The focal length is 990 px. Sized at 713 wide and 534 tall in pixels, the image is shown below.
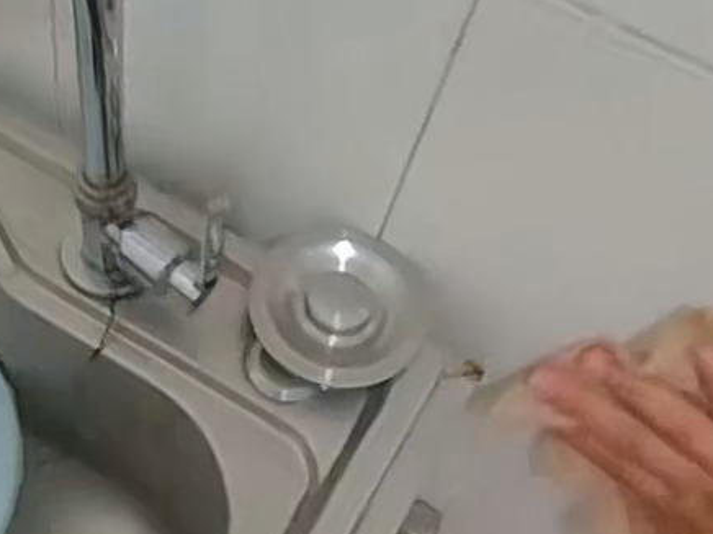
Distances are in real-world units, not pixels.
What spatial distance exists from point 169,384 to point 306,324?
0.072m

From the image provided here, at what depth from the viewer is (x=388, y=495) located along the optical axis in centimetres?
45.1

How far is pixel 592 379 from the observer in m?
0.475

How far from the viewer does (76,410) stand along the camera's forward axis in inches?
21.55

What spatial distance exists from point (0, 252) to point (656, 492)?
333mm

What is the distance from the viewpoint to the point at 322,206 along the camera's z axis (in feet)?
1.641

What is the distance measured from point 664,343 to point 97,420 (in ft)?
0.990

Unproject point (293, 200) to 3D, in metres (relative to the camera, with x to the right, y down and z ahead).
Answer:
(-0.033, -0.034, 0.504)

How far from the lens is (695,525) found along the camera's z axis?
1.548 ft

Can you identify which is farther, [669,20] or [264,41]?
[669,20]

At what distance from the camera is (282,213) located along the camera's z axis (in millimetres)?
507

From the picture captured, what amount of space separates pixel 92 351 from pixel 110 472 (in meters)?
0.118

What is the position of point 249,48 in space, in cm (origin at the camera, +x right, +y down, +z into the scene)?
(-5.2, -10.5, 47.0)

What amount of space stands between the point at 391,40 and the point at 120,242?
153 mm

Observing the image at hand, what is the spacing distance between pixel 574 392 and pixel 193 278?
191mm

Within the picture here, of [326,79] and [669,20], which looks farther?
[669,20]

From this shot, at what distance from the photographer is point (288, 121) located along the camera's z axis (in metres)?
0.486

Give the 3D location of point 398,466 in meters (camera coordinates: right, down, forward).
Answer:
(0.018, 0.091, 0.456)

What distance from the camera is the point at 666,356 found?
442mm

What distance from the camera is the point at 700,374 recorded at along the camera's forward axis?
438 millimetres
